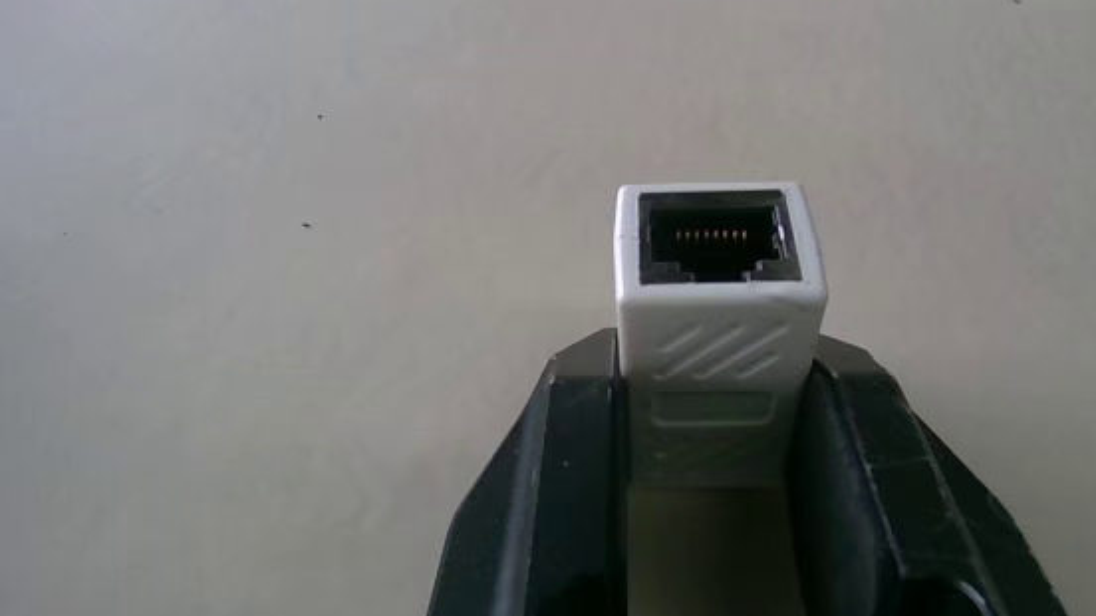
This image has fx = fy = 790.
- Along the viewing direction, how far away is the white coupler? I need it in inches. A rough figure will do.
= 3
